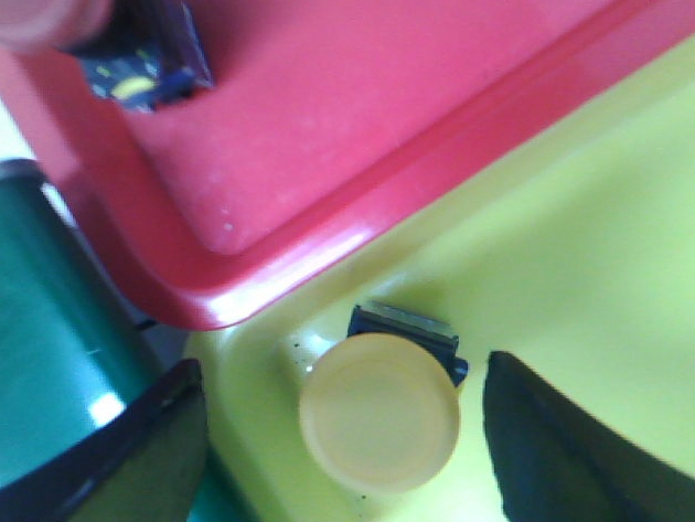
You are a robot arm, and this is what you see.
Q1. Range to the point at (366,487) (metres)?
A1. Around 0.130 m.

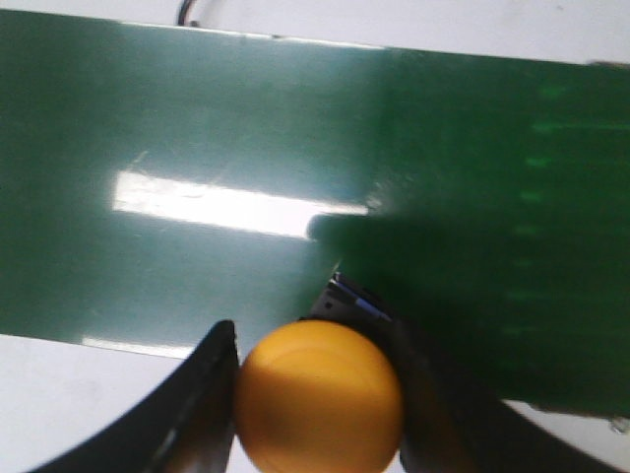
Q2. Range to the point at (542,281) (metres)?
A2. Around 0.208 m.

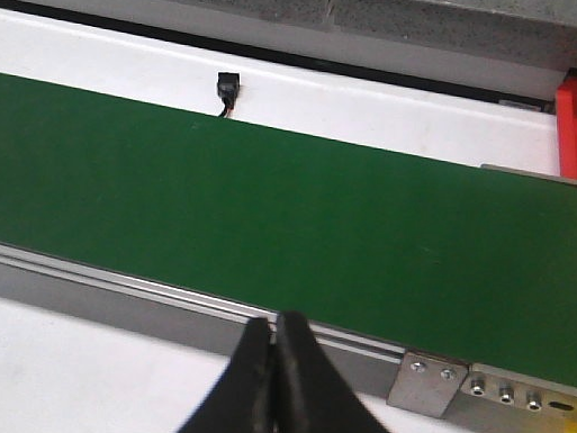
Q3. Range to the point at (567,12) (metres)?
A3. Around 0.472 m.

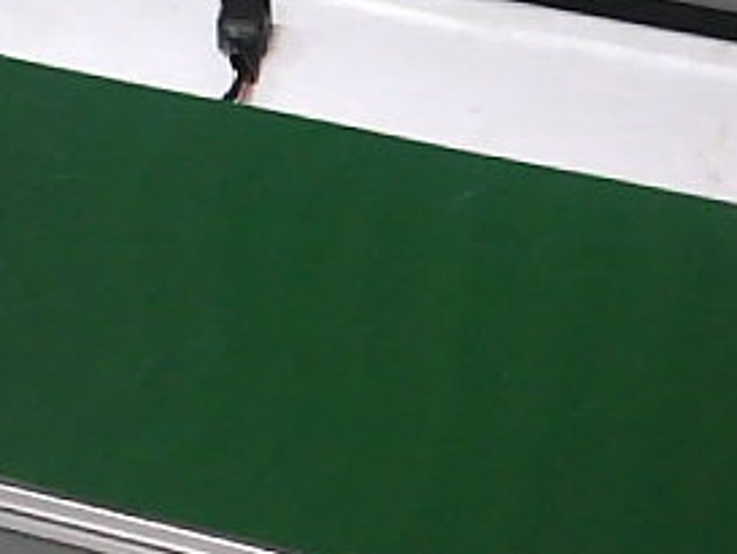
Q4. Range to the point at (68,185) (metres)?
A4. Around 0.388 m.

